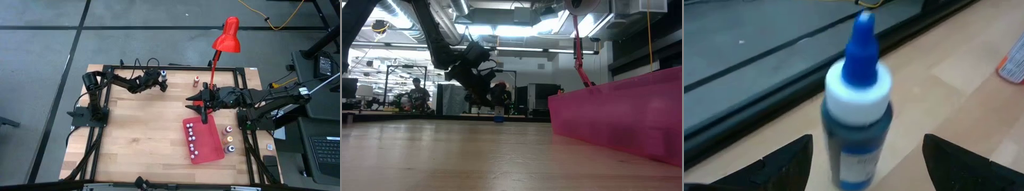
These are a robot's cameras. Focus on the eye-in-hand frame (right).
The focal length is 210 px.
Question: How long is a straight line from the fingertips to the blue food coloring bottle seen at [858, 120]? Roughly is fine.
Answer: 0.03 metres

